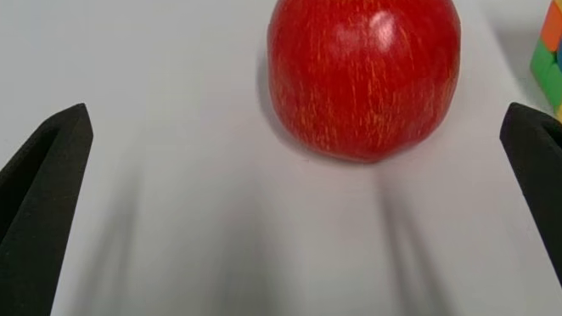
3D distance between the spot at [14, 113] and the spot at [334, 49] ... 168 millimetres
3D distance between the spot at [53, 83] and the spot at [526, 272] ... 234 millimetres
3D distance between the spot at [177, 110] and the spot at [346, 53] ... 101 millimetres
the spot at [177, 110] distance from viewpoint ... 260 millimetres
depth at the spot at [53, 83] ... 280 millimetres
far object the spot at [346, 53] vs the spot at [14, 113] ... the spot at [14, 113]
